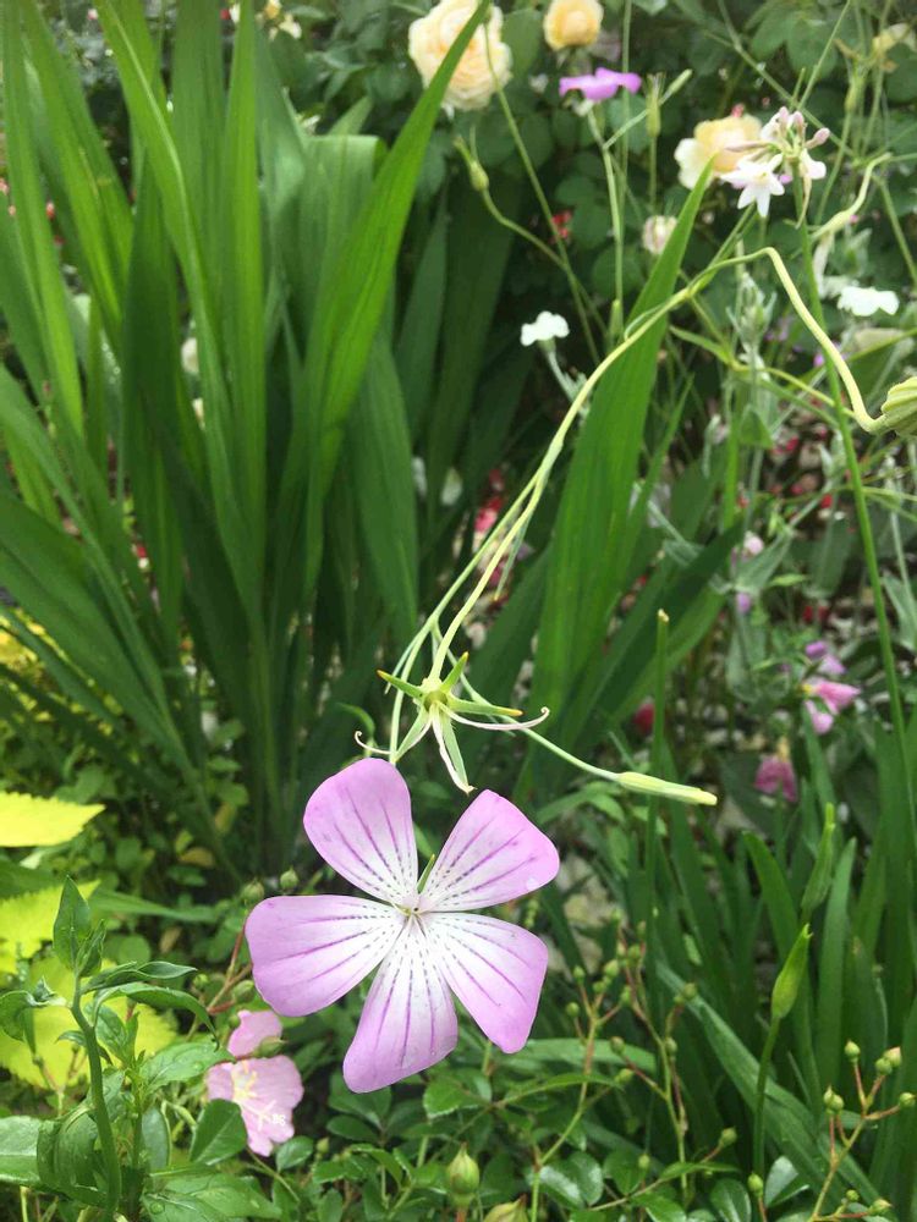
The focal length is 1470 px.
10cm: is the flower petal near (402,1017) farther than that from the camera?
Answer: yep
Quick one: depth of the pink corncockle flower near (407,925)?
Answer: 25.9cm
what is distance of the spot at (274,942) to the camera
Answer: 24.4cm
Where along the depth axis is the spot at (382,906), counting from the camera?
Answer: 26.1cm
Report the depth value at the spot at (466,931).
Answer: 25.7cm
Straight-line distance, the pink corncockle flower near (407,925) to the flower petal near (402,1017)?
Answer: 1.8cm
